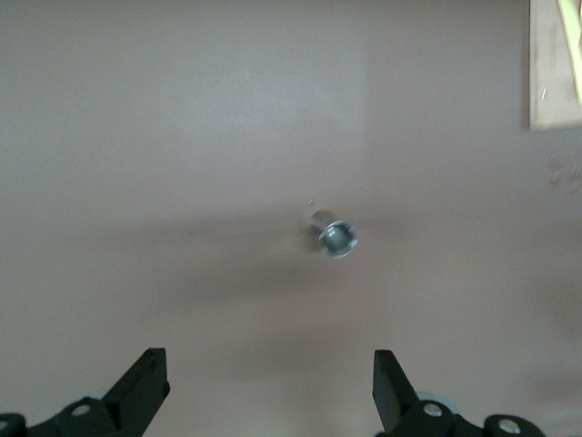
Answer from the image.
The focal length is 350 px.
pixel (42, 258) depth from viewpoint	54 centimetres.
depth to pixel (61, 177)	52 centimetres.
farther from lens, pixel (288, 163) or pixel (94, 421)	Pixel (288, 163).
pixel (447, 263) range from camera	62 centimetres.
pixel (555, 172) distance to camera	60 centimetres.
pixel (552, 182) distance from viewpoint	61 centimetres.
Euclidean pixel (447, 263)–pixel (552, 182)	23 centimetres.
